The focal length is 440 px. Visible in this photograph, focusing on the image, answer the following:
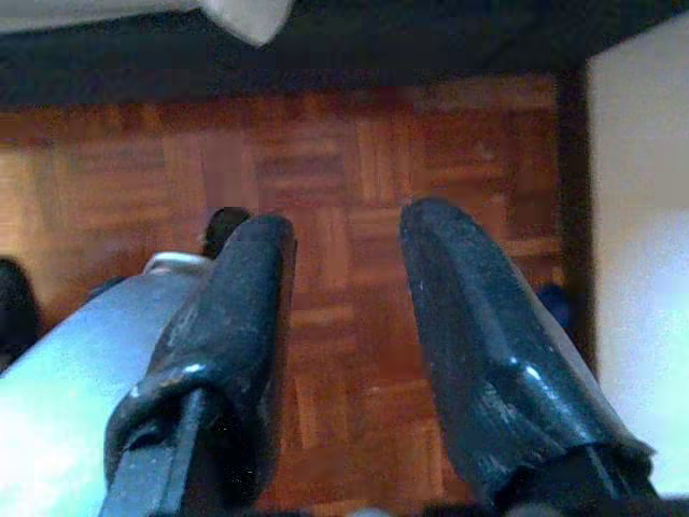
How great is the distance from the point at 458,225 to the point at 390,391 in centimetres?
69.2

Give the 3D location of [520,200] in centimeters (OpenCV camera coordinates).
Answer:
(29.9, -8.9, 72.8)

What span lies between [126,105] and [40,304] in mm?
317

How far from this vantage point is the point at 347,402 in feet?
2.355

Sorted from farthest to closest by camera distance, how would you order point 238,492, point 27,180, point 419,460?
1. point 419,460
2. point 27,180
3. point 238,492

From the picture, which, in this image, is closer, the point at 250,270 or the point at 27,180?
the point at 250,270

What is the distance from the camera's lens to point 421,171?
2.286ft

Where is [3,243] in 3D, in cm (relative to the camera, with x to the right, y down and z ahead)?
(-48.4, -1.4, 61.7)

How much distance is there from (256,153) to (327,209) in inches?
5.38

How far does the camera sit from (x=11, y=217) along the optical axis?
0.615 m

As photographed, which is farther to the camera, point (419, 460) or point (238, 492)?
point (419, 460)

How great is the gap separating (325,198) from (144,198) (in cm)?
26.8

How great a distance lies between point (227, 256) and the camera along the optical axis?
0.071 m

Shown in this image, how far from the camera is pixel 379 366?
718 millimetres

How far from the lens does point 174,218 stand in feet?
2.126

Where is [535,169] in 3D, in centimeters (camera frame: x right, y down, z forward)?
(32.4, -14.2, 72.7)

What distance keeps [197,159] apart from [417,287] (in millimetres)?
618

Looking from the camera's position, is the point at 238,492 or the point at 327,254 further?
the point at 327,254

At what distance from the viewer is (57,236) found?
0.625 meters

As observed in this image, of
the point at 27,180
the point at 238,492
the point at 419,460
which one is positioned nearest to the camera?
the point at 238,492

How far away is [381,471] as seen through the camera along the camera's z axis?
0.736 meters

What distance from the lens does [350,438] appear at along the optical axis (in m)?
0.724

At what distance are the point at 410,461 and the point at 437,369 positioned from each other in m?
0.753
